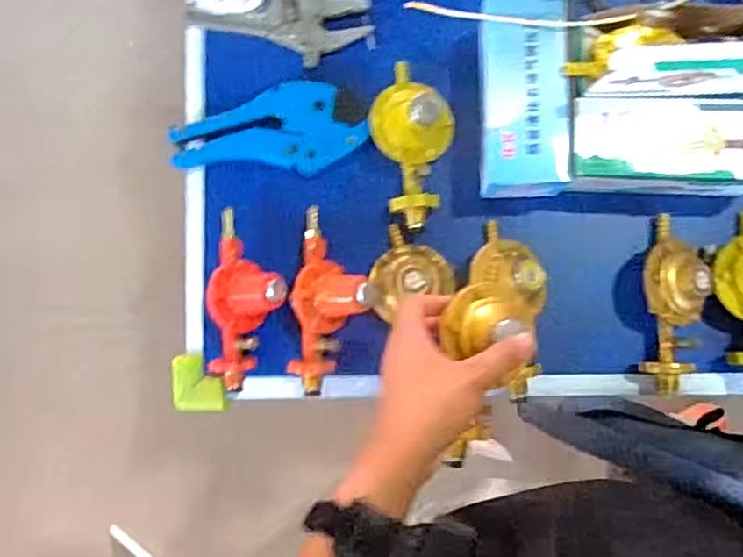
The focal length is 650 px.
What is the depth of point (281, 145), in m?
0.67
